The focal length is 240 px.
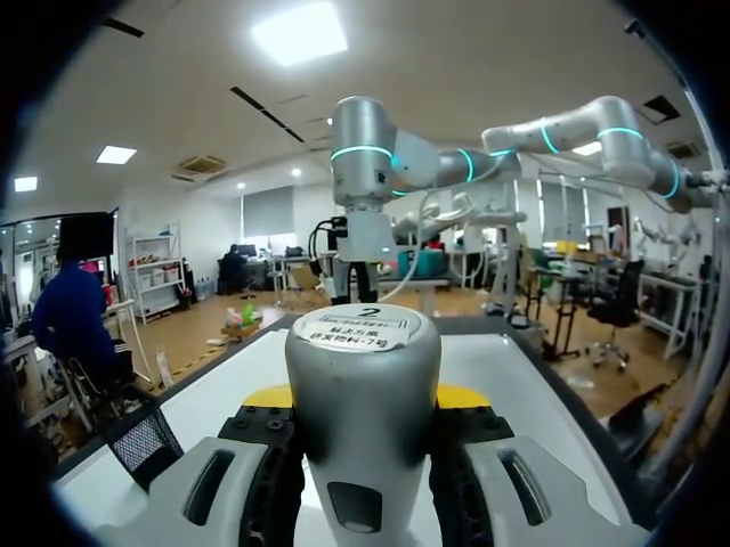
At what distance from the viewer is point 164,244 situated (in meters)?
3.43

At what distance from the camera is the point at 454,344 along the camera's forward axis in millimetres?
486

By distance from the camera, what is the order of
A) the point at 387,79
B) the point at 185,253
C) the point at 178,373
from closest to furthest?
1. the point at 178,373
2. the point at 387,79
3. the point at 185,253

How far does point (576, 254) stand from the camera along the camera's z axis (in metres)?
3.00

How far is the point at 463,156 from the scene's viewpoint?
0.50 meters

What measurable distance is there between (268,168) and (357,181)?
14.718ft

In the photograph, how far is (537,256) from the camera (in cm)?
199.4

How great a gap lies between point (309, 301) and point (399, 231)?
2896 mm

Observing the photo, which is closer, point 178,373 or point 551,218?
point 178,373

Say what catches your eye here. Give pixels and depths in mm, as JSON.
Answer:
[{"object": "inspection probe", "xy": [363, 388], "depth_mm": 61}]

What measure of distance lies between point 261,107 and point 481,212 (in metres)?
2.55

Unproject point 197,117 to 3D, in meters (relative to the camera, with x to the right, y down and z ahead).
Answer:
(-1.997, -1.900, 1.742)

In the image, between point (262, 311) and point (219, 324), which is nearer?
point (219, 324)

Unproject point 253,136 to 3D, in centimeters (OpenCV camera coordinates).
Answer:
(-164.4, -205.4, 264.4)

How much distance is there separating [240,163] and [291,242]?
216.5cm

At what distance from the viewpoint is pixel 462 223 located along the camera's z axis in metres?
1.42

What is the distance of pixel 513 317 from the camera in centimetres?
185.3

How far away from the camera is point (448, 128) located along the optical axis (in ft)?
9.33
